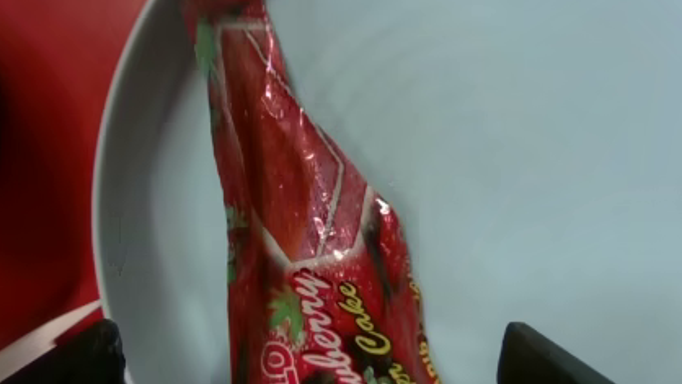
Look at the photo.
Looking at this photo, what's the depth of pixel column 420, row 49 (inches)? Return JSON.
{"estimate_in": 5.2}
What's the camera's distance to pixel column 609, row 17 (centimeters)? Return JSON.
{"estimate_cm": 13.0}
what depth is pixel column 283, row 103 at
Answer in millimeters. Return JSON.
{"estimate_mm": 121}
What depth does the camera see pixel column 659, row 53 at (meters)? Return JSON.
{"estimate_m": 0.130}
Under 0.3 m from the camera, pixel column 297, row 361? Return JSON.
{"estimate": true}
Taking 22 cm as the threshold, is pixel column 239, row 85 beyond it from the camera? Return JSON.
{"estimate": false}
